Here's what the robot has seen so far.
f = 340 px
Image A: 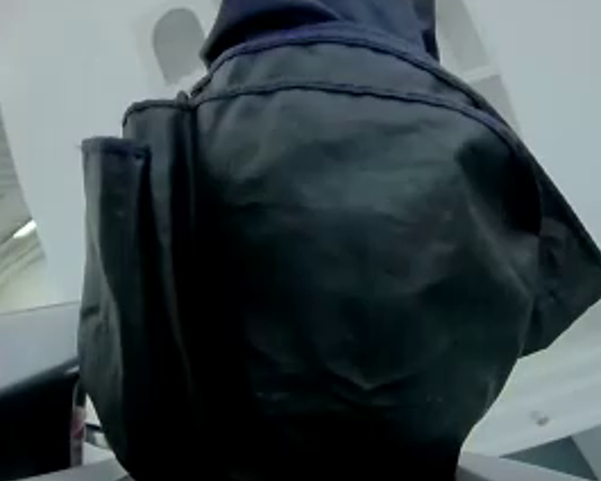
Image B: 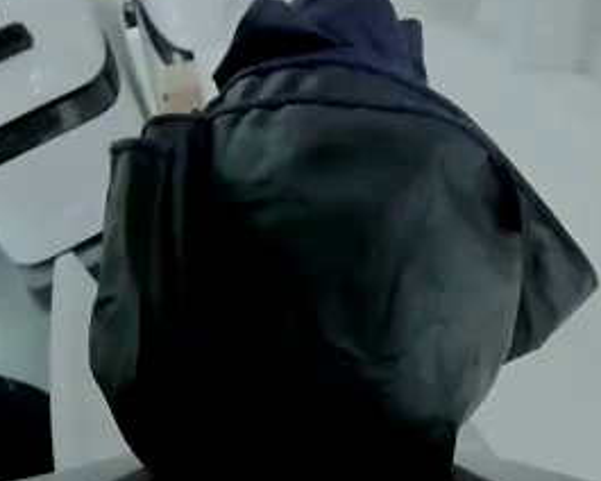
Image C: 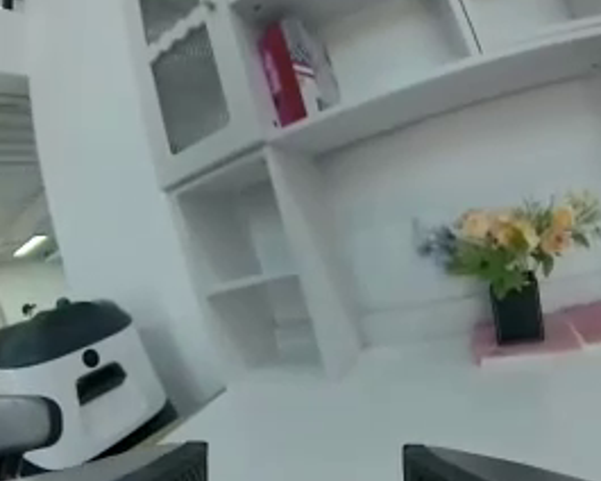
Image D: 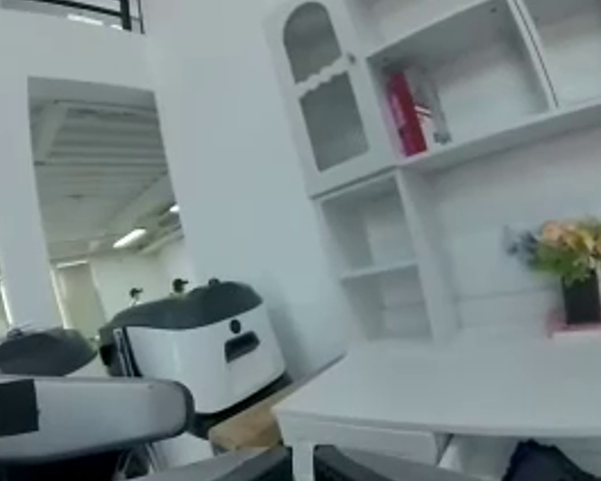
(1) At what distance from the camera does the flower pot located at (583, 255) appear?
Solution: 24.1 inches, roughly.
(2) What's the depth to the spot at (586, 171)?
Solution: 29.7 inches.
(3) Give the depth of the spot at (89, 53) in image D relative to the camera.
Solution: Roughly 69.1 inches from the viewpoint.
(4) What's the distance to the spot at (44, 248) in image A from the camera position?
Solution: 61.6 inches.
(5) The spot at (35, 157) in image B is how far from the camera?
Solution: Estimated at 26.2 inches.
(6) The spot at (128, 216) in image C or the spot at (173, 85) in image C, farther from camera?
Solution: The spot at (128, 216) in image C is the farther one.
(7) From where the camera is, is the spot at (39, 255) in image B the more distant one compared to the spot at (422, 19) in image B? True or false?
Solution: True
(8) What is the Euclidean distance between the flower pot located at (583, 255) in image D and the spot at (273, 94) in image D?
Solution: Somewhere around 48.9 inches.
